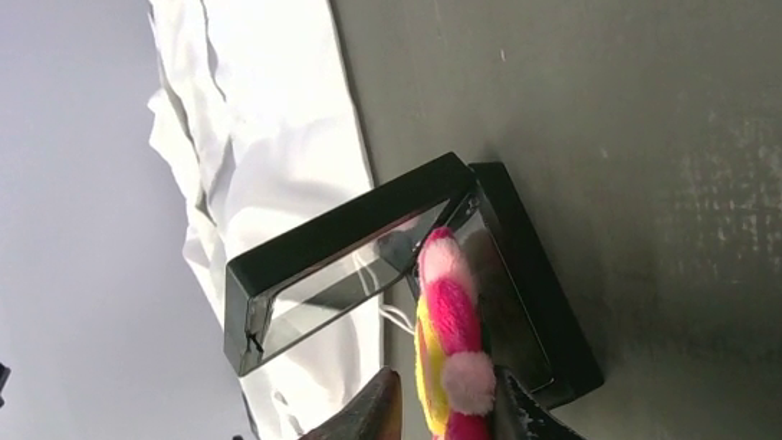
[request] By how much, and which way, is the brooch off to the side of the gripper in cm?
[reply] right by 0.2
